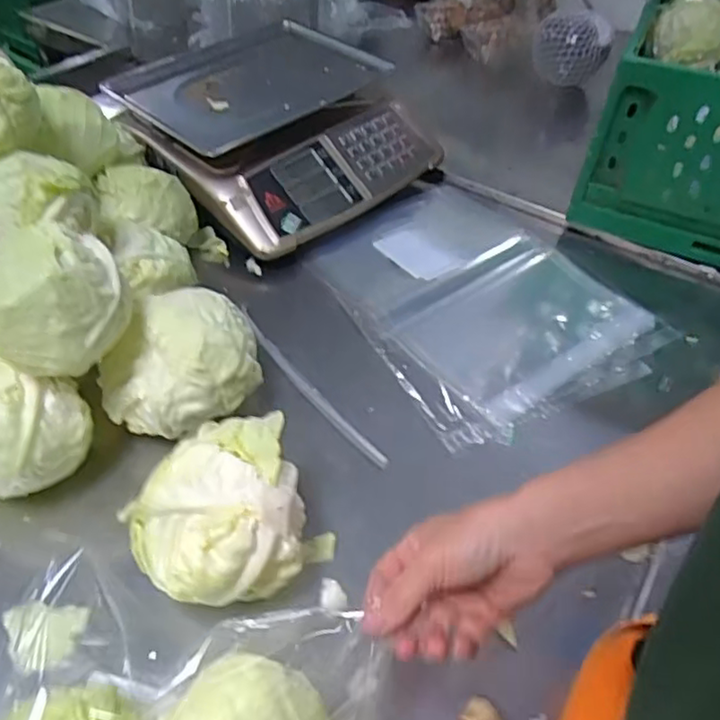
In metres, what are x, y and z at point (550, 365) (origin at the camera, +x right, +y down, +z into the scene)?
(0.200, 0.005, 0.710)

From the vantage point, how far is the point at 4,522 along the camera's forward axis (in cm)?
53.3

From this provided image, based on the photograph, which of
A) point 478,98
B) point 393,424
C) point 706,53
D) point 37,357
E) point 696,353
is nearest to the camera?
point 37,357

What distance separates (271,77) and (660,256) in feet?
1.882

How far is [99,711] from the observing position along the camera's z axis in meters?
0.344

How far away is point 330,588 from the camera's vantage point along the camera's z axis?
1.690ft

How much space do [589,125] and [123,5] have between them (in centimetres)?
99.9

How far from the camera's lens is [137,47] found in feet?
4.143

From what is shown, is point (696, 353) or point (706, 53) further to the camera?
point (706, 53)

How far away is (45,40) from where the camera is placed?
4.318 ft

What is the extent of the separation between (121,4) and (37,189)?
0.982 metres

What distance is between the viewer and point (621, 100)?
76.4cm

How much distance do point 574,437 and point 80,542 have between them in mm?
448

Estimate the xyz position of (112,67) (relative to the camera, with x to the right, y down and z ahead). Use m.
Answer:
(-0.471, -0.556, 1.194)

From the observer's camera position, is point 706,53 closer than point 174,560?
No

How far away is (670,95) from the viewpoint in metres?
0.734

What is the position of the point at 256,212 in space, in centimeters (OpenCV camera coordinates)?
(-12.4, -17.7, 77.2)

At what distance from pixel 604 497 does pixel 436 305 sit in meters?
0.404

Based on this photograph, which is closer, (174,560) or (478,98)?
(174,560)

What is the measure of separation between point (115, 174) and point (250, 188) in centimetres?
15.9

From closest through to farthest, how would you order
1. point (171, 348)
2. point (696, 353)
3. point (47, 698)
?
point (47, 698), point (171, 348), point (696, 353)

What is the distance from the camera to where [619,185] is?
829 millimetres

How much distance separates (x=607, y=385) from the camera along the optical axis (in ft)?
2.307
